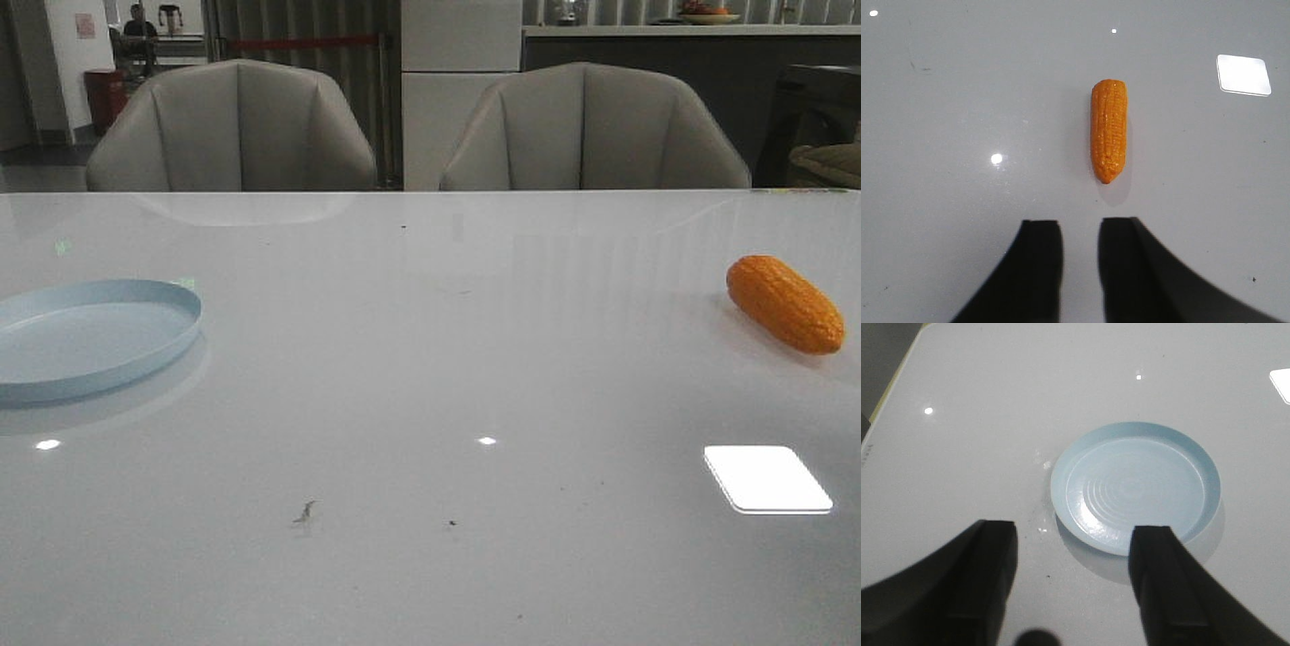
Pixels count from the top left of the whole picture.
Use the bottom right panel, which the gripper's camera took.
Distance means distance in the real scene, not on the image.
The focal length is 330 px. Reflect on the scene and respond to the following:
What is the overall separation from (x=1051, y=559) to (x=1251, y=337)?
47.2 cm

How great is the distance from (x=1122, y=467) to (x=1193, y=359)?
0.784ft

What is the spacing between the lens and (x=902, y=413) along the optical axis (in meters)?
0.54

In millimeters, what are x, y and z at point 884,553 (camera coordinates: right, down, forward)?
(-217, 78, 386)

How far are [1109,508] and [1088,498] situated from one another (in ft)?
0.10

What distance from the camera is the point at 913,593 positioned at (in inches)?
2.91

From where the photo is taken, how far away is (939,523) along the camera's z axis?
40.0 centimetres

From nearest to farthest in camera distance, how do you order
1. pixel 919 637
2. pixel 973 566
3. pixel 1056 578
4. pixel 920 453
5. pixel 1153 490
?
pixel 919 637 < pixel 973 566 < pixel 1056 578 < pixel 1153 490 < pixel 920 453

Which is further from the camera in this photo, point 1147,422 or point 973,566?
point 1147,422

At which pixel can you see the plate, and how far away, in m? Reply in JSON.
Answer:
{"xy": [1136, 487], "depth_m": 0.389}

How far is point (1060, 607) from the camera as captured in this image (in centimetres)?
32.2

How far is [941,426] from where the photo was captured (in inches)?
19.88

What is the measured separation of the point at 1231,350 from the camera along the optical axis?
515 mm

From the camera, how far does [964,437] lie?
483 mm

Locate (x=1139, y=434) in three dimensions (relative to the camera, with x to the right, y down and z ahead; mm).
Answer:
(85, -66, 436)

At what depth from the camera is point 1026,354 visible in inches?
23.31

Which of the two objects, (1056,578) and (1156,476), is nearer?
(1056,578)

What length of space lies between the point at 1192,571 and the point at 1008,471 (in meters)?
0.36
